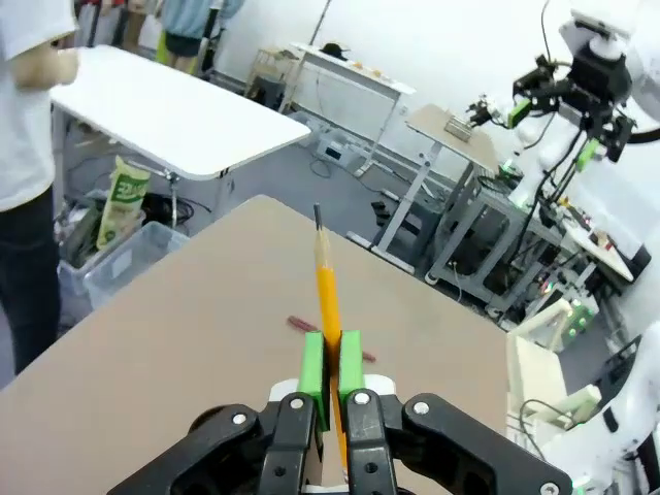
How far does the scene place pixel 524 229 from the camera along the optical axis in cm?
202.2

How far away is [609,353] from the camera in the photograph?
2.826m

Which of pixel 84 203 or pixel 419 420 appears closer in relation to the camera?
pixel 419 420

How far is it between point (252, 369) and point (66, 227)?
136.9 centimetres

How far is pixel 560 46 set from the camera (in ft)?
9.059

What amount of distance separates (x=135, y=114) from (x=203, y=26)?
156.3 centimetres

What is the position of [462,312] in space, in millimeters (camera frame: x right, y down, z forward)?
(261, 115, 714)

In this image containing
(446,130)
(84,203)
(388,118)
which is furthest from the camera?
(388,118)

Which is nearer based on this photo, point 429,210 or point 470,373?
point 470,373

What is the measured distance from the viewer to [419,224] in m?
2.780

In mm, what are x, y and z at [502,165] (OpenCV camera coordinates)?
(1248, -657, 2493)

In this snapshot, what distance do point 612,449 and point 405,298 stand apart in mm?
510

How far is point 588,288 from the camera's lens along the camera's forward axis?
2.975 metres

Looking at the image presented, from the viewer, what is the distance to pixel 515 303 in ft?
7.953

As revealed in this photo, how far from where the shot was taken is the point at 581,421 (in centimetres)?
73.5

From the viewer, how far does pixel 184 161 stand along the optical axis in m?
0.759

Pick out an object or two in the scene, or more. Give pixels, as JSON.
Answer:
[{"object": "pencil", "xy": [327, 284]}]

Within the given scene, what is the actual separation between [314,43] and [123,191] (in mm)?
2987
